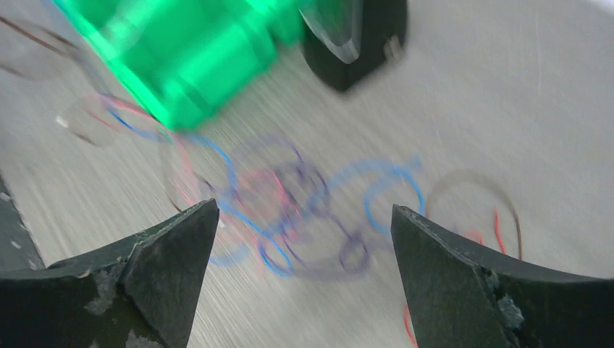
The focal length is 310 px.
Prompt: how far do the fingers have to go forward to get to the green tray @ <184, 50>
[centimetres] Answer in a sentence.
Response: The remaining forward travel before the fingers are even with the green tray @ <184, 50> is 31.4 centimetres.

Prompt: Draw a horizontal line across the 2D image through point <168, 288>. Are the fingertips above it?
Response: Yes.

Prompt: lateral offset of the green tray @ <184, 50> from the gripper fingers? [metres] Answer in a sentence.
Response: With respect to the gripper tips, the lateral displacement of the green tray @ <184, 50> is 0.166 metres left.

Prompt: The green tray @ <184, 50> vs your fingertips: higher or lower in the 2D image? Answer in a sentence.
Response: The green tray @ <184, 50> is higher in the 2D image.

